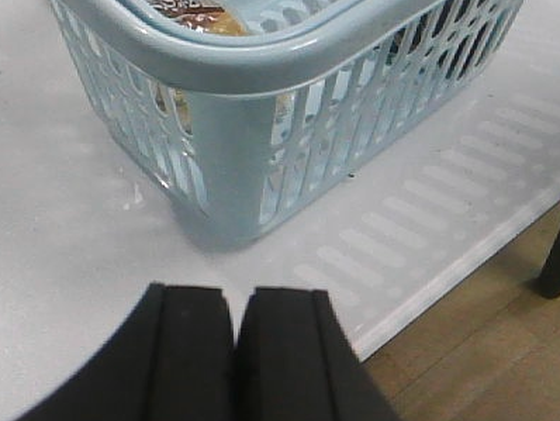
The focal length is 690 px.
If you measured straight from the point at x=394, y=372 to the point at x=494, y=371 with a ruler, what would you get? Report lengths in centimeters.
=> approximately 16.6 centimeters
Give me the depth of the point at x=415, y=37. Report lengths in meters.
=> approximately 0.387 meters
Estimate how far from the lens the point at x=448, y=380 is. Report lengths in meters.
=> approximately 1.190 meters
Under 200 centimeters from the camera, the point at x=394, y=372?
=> yes
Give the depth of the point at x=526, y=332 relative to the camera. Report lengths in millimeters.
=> approximately 1242 millimeters
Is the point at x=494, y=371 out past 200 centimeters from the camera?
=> no
